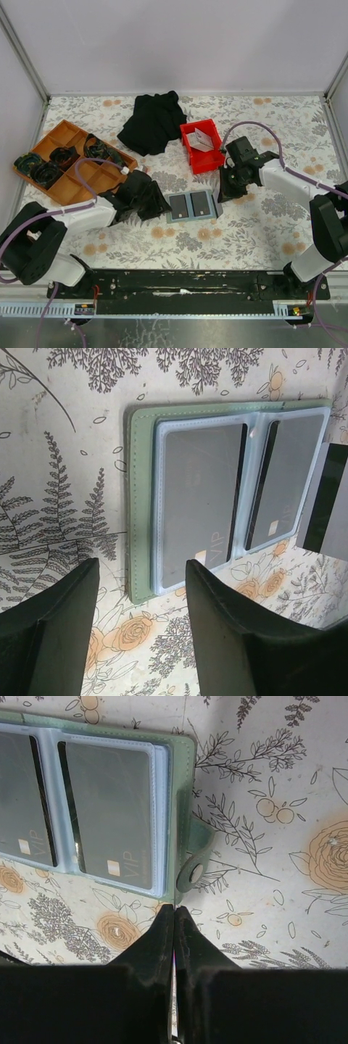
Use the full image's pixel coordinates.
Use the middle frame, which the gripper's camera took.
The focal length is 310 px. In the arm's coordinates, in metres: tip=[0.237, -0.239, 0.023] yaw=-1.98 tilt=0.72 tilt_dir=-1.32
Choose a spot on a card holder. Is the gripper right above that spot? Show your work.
Card holder: pixel (140, 493)
Where the gripper would land: (126, 551)
Gap right in the picture ≈ 0.008 m
Gap up in the picture ≈ 0.031 m
Picture right, in the arm's axes = (cos(yaw), sin(yaw)) = (cos(-1.98), sin(-1.98)) = (-0.398, -0.917)
Picture up, in the arm's axes = (-sin(yaw), cos(yaw)) = (0.917, -0.398)
Move = gap right * picture right + gap up * picture up = 0.008 * (-0.398, -0.917) + 0.031 * (0.917, -0.398) = (0.025, -0.020) m
Target = tip + move = (0.237, -0.239) + (0.025, -0.020) = (0.262, -0.259) m
Distance to move = sqrt(0.025^2 + (-0.020)^2) = 0.032 m
Lined up (within 0.02 m)? 0.032 >= 0.02, so no
